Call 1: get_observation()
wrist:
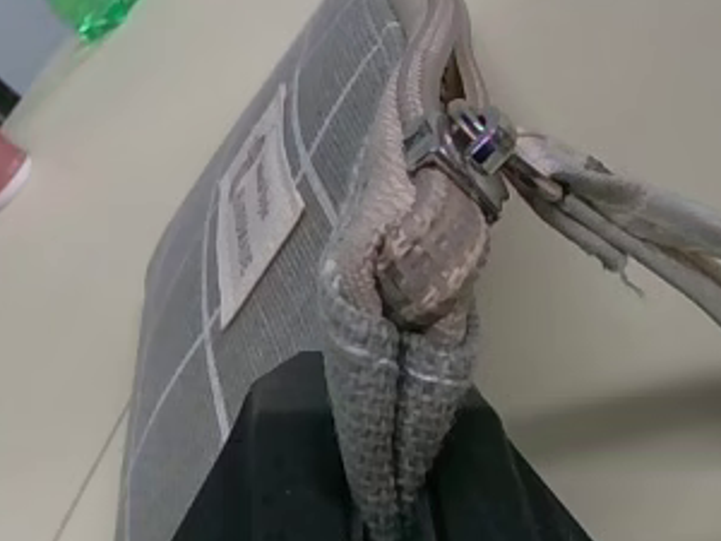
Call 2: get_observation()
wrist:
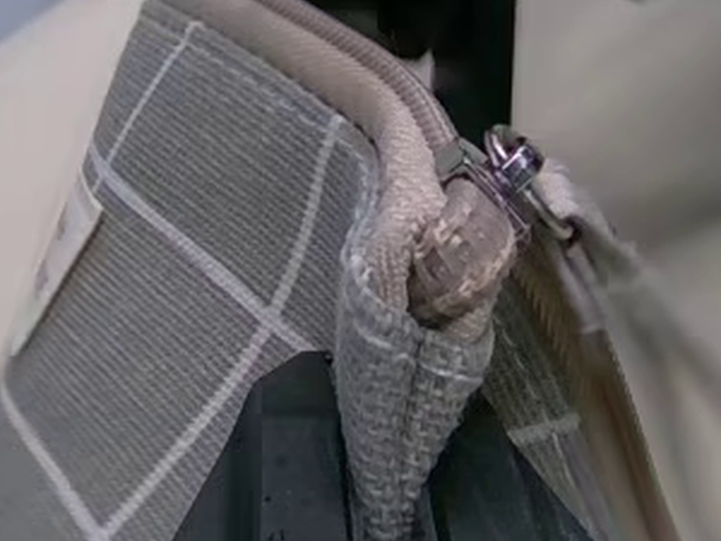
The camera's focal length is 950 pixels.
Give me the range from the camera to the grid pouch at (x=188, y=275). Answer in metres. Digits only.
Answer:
0.127
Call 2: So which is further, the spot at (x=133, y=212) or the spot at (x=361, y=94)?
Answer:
spot at (x=133, y=212)
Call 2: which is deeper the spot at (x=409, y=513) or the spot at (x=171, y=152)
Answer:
spot at (x=171, y=152)
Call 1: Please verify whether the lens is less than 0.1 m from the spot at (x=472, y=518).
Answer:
yes
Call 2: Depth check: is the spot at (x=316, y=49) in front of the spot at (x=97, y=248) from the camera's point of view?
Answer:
yes
